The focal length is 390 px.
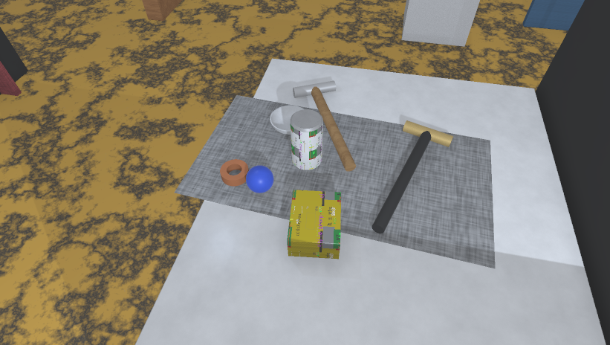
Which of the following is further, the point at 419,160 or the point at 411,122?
the point at 411,122

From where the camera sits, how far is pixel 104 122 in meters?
2.031

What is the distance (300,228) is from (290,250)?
0.044 metres

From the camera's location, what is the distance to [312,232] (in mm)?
680

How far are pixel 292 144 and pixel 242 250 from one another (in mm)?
237

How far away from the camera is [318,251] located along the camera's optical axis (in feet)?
2.262

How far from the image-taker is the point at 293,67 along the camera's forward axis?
1.100 metres

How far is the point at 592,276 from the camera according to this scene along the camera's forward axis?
68.3cm

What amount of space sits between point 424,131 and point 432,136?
2.0 centimetres

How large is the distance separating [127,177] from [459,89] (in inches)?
57.39

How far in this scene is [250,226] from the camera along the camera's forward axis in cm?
75.3

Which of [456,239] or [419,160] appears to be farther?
[419,160]

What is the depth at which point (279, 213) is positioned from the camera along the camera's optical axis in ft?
2.530

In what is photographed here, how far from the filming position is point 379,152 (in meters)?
0.878

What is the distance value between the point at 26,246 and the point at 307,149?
1.390 metres

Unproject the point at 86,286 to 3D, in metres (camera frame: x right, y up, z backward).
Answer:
(-0.806, -0.421, -1.437)

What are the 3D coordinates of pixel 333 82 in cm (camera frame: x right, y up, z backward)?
(7.5, 23.5, -100.8)

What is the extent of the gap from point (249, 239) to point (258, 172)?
13.2cm

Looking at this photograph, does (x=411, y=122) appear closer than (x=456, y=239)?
No

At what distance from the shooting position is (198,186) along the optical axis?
2.683 ft

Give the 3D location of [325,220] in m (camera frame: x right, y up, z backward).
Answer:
(0.036, -0.086, -0.696)
